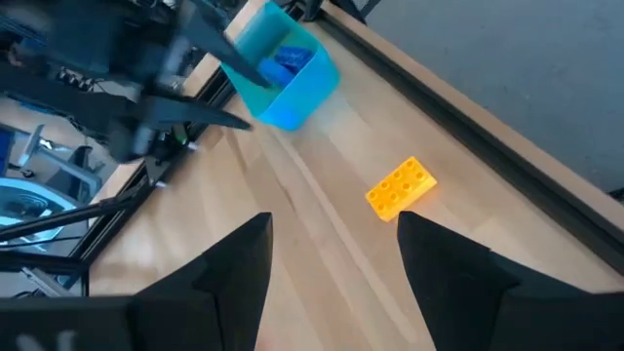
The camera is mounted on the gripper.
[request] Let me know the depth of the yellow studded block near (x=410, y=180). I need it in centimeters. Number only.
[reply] 31.3
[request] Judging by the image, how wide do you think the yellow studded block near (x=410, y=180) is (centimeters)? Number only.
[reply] 3.5
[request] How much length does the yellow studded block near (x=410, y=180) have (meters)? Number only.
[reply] 0.064
